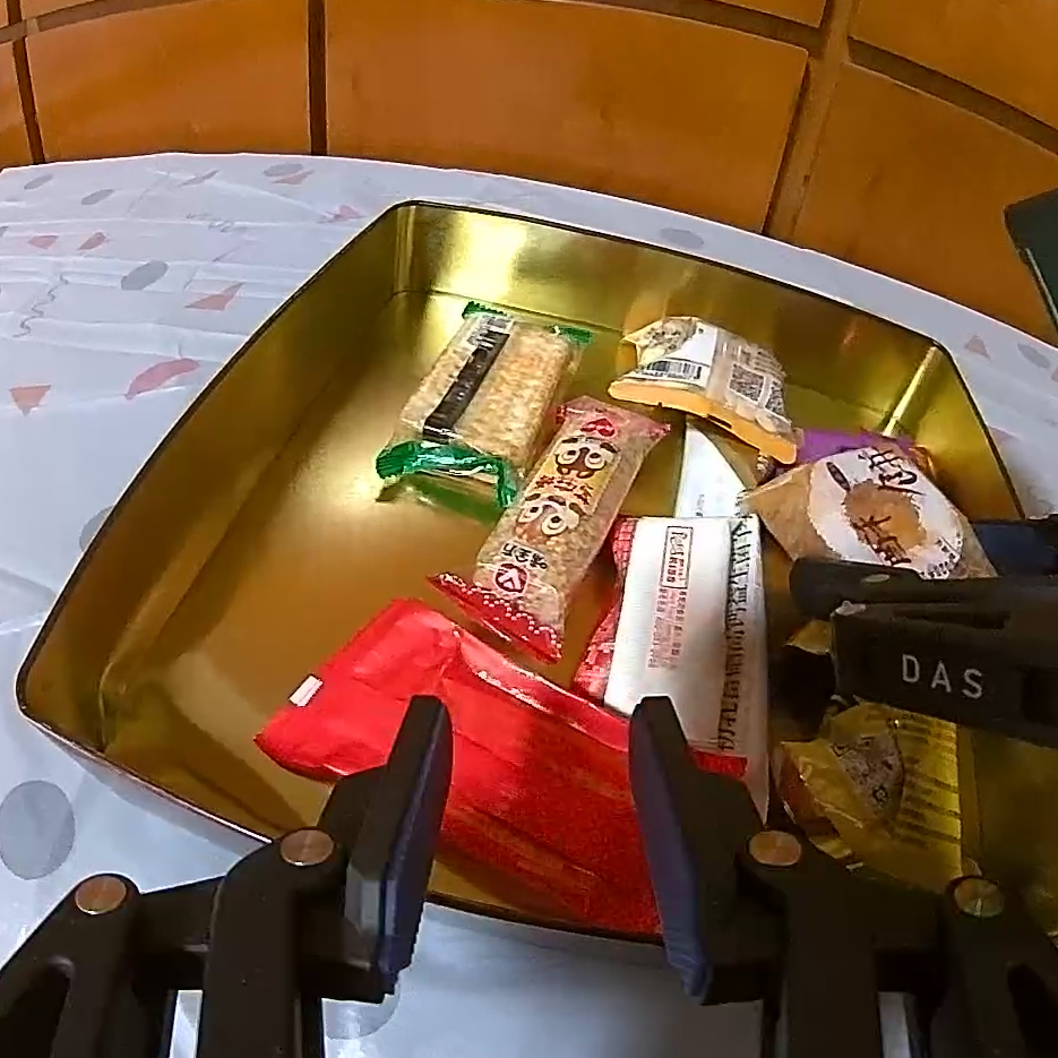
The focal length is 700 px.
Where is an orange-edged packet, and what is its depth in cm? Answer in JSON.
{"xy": [714, 378], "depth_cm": 25.7}
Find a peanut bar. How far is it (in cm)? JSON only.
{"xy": [567, 508], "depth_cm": 21.3}
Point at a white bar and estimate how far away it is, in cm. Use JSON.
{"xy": [686, 624], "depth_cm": 20.0}
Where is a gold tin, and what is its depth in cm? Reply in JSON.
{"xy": [510, 271], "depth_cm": 32.0}
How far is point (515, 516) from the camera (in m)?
0.211
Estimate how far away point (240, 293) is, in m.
0.339
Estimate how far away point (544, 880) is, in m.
0.153
